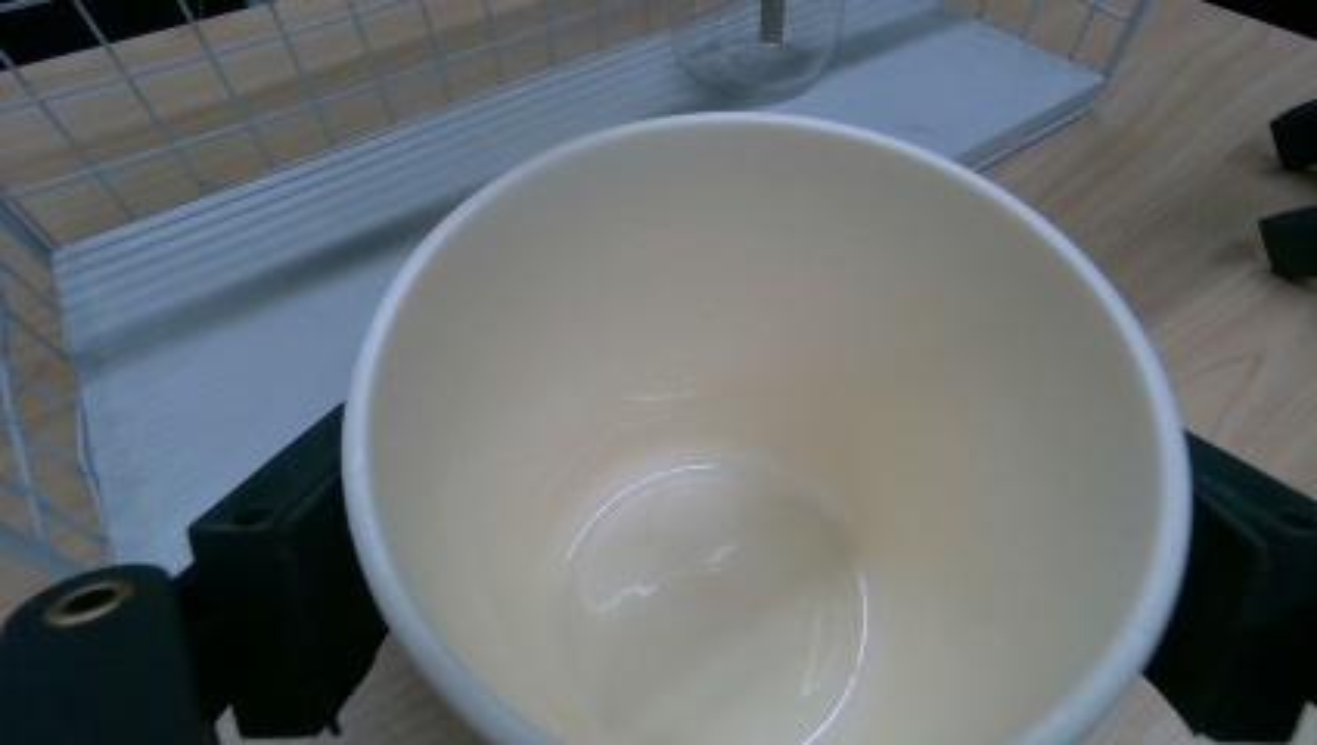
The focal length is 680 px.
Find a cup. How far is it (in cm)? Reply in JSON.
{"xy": [747, 433], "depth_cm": 13.8}
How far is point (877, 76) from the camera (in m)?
0.293
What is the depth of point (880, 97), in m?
0.282
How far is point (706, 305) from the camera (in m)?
0.114
